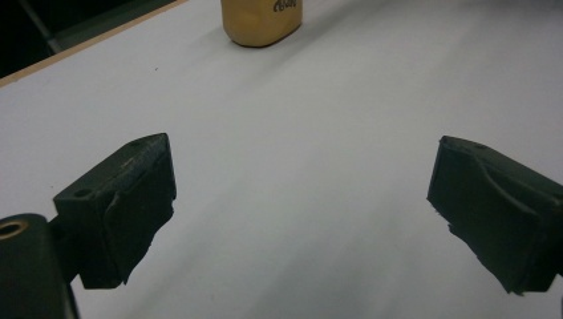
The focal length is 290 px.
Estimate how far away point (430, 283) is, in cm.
11.7
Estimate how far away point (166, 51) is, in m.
0.32
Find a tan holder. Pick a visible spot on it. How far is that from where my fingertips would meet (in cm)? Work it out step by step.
Where the fingertips would meet: pixel (307, 164), depth ~ 11.2 cm
Tan holder: pixel (262, 24), depth ~ 26.5 cm
Forward = object depth - fingertip depth = 26.5 - 11.2 = 15.3 cm
Right of the fingertips ~ -2.8 cm
Down from the fingertips ~ -12.7 cm
Total distance = sqrt(forward**2 + right**2 + down**2) = sqrt(15.3**2 + (-2.8)**2 + (-12.7)**2) = 20.1 cm
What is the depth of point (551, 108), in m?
0.17
